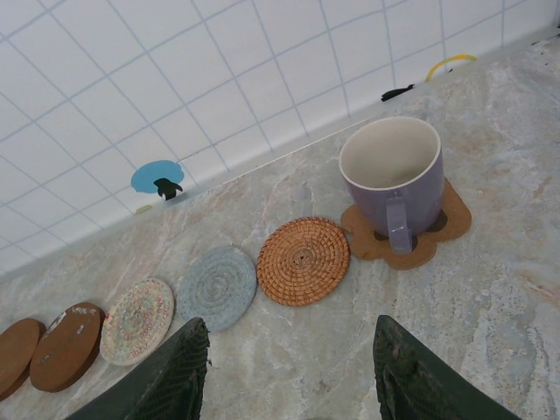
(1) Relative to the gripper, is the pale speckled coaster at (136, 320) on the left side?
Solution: yep
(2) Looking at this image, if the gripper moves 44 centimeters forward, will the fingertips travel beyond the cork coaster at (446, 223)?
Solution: yep
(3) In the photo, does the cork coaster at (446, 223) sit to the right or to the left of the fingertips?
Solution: right
